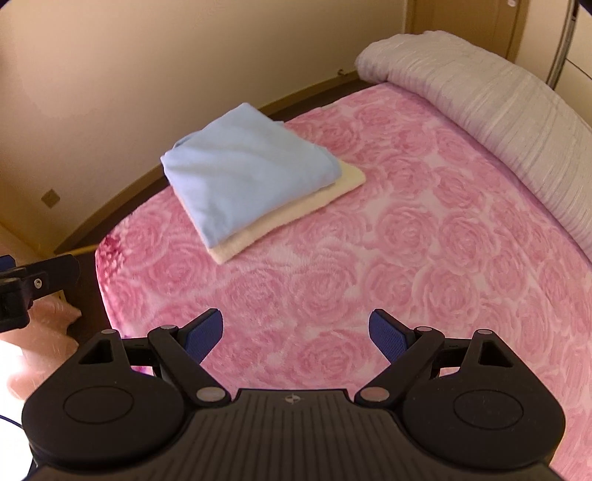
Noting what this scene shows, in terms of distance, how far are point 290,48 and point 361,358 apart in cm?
146.7

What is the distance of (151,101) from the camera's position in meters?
0.975

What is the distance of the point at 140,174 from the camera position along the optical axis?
120.8 centimetres

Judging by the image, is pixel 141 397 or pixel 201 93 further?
pixel 201 93

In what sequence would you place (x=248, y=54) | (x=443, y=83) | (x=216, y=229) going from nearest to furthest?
(x=216, y=229), (x=443, y=83), (x=248, y=54)

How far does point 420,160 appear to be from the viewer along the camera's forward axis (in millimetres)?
550

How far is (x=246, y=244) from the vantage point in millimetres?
446

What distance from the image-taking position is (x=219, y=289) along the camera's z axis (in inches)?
17.23

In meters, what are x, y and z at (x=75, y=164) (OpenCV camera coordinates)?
(-1.000, -0.402, 0.914)

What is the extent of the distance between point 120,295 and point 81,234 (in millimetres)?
1115

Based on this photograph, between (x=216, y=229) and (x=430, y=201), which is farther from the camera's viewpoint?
(x=430, y=201)

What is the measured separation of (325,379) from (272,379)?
0.078m

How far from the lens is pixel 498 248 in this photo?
1.449ft

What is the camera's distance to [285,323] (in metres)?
0.412

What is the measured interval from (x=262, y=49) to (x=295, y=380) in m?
1.402

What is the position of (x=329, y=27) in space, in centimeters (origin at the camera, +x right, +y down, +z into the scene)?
(19.1, -125.9, 115.1)

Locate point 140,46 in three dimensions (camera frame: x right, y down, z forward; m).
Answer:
(-0.623, -0.833, 0.745)

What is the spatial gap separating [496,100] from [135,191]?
60.91 inches

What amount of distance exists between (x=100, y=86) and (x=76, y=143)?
0.899 feet

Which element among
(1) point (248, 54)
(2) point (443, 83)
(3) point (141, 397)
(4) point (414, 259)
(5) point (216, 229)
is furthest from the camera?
(1) point (248, 54)

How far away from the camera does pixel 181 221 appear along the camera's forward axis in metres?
0.500

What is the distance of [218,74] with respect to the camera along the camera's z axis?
1.074m

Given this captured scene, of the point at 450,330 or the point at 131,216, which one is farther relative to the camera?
the point at 131,216
